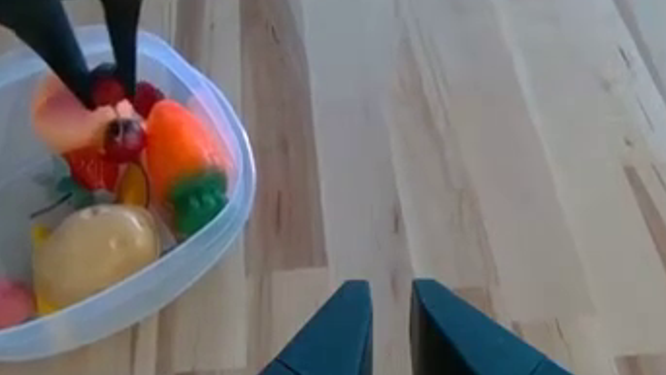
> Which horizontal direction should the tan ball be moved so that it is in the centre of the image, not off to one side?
right
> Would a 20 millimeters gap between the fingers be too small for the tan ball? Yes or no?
yes
